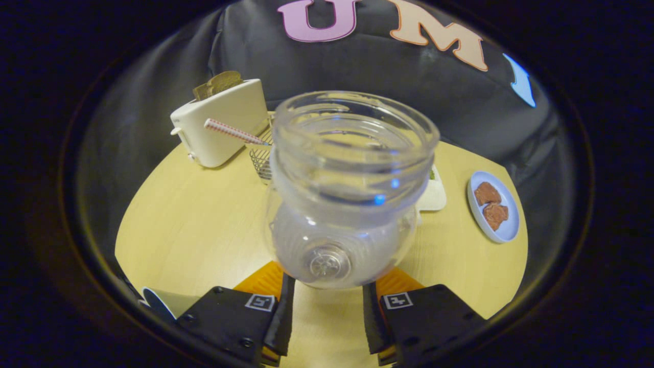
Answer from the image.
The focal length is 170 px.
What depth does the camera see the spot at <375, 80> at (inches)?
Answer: About 15.6 in.
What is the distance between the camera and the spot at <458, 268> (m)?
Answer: About 0.171 m.
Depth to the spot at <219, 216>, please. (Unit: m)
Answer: About 0.242 m.
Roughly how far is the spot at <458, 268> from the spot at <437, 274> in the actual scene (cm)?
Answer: About 4.4 cm.
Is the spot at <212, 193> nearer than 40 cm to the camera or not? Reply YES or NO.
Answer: YES.
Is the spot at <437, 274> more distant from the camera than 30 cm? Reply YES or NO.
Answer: NO.
